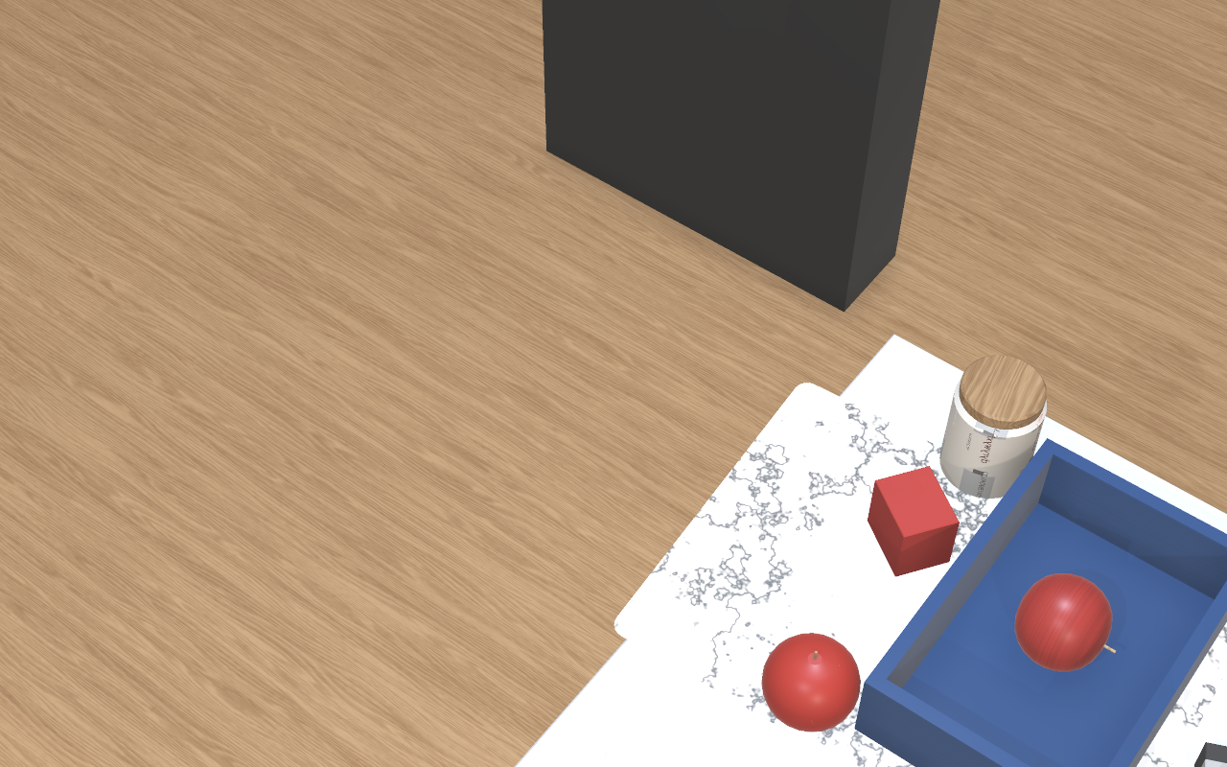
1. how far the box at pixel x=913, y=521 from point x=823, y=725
around 0.20 m
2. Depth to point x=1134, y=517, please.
around 1.61 m
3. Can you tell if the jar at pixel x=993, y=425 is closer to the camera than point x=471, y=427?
yes
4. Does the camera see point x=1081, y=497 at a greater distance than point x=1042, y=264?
no
